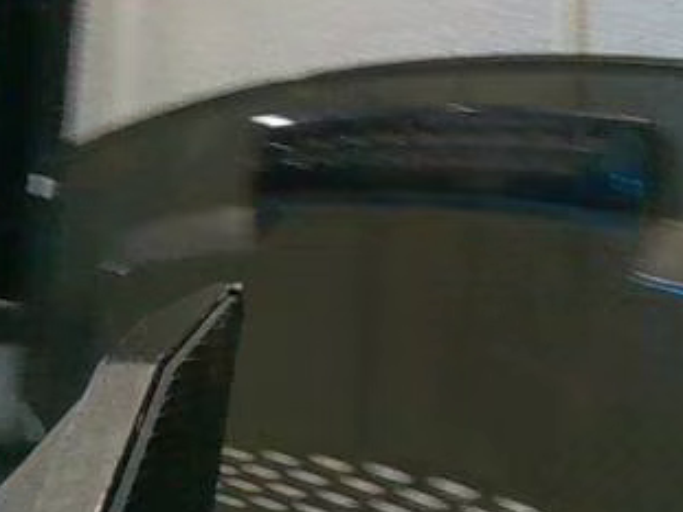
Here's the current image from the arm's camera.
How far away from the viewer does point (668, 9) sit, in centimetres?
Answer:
40.3
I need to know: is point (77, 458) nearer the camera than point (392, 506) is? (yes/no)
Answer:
yes
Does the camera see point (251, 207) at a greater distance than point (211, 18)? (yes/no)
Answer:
no
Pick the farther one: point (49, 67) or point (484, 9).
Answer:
point (49, 67)
